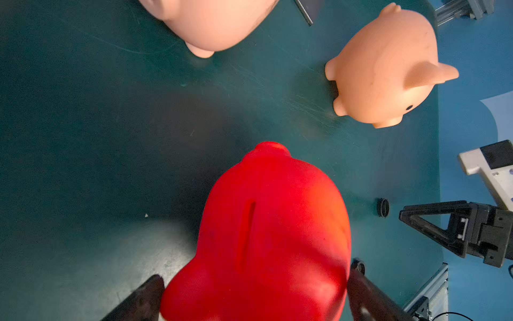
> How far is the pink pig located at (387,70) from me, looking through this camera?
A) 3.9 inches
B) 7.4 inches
B
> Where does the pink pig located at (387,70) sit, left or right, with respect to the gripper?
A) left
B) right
B
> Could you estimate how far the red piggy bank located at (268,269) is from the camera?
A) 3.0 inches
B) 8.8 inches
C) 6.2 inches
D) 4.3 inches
A
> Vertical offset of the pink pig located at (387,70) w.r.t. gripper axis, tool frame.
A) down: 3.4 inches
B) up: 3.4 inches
B
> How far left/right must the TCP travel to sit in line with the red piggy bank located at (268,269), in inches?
Right: 0.2 inches
